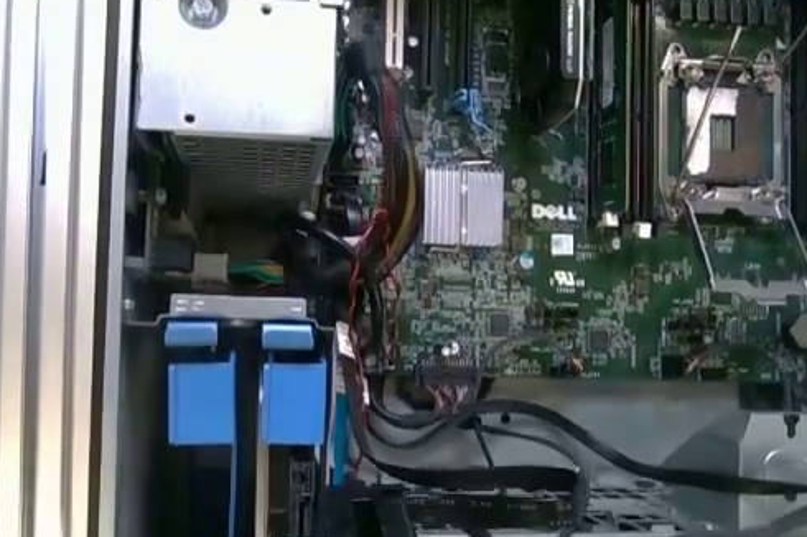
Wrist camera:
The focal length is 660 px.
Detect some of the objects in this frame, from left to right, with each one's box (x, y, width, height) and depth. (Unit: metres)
- black cable: [369, 377, 72, 53]; 0.349 m
- black cable: [369, 428, 67, 23]; 0.362 m
- silver heatsink: [422, 163, 84, 86]; 0.356 m

